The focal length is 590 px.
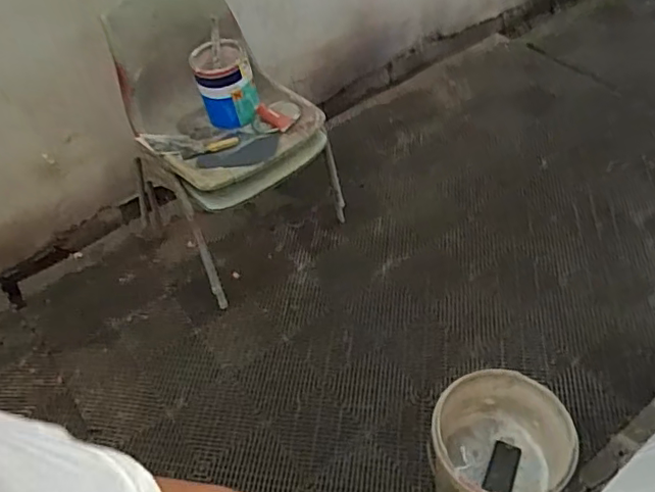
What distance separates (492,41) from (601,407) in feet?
5.183

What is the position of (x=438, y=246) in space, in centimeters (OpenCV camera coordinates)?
(37.3, 0.2, 198.6)

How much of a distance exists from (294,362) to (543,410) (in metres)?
0.705

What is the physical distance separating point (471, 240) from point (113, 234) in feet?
3.983

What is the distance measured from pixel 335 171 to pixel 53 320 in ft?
3.392

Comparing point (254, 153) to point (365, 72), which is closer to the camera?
point (254, 153)

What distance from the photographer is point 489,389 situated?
139.0cm

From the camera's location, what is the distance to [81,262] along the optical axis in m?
2.015

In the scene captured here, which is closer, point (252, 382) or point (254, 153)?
point (254, 153)

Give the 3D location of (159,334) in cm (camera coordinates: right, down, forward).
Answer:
(-52.2, 27.4, 183.3)

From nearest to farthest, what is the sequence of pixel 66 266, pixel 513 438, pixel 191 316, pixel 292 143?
1. pixel 513 438
2. pixel 292 143
3. pixel 191 316
4. pixel 66 266

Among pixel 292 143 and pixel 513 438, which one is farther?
pixel 292 143

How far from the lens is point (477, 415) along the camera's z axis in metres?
1.454

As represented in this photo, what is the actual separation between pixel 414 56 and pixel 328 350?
1.514m

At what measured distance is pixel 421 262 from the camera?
1.976 meters

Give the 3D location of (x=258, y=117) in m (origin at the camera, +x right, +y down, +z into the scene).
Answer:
(-0.193, -0.359, 1.652)

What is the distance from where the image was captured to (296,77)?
2297mm

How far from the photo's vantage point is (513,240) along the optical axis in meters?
1.970

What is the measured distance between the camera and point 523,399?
137.6 cm

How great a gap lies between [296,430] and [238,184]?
2.296ft

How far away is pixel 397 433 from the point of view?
1.576 m

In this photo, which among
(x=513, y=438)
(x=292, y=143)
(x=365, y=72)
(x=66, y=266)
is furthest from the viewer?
(x=365, y=72)

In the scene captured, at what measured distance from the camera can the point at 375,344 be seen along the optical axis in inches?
69.69
